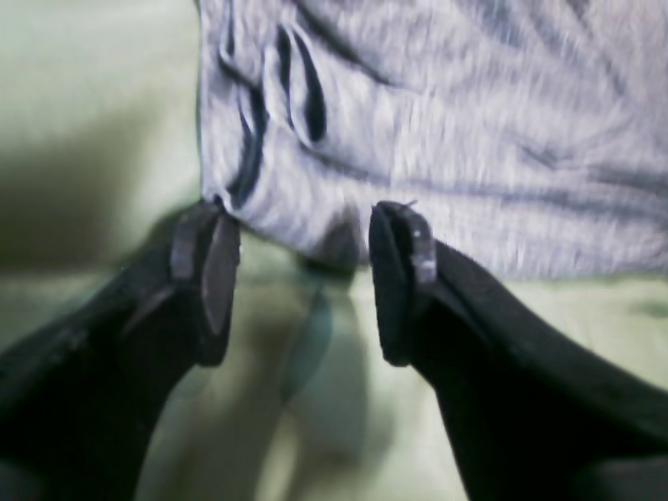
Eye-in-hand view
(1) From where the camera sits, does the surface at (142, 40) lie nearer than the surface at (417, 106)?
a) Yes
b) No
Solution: a) Yes
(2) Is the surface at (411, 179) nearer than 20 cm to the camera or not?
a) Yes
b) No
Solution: a) Yes
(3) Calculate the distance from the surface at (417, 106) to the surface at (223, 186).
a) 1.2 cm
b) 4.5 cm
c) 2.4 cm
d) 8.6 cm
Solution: d) 8.6 cm
